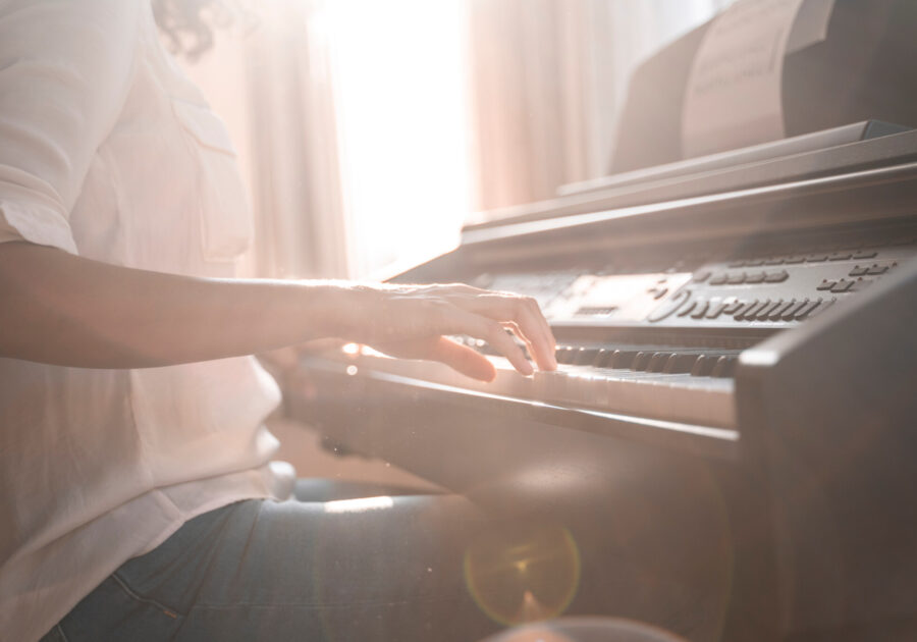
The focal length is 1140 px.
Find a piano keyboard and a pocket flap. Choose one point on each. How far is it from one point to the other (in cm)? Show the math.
Piano keyboard: pixel (602, 383), depth ≈ 76.6 cm
Pocket flap: pixel (204, 125), depth ≈ 89.5 cm
Gap in the image plane ≈ 35.6 cm
Depth gap = 89.5 − 76.6 = 12.9 cm
Distance = √(gap in the image plane² + depth gap²) = √(35.6² + 12.9²) = 37.9 cm
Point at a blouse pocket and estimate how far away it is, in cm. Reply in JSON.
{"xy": [217, 183], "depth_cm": 90.0}
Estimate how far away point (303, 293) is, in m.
0.748
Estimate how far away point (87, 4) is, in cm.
75.2
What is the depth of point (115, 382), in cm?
80.5
